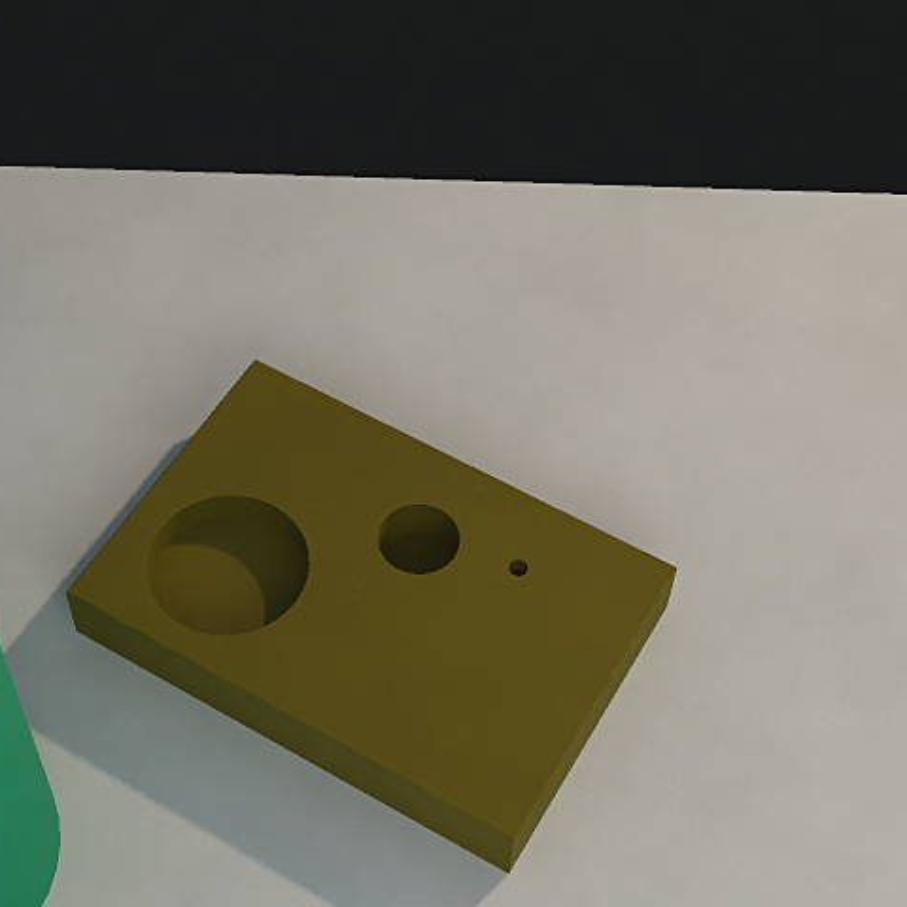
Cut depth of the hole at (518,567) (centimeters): 0.5 cm
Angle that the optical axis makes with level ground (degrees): 56°
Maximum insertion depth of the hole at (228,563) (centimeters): 1.1 cm
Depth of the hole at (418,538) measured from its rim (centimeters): 1.5 cm
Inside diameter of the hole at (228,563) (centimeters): 4.3 cm
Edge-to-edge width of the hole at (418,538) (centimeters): 2.2 cm
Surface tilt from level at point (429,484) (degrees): 0°
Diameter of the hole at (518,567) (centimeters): 0.5 cm
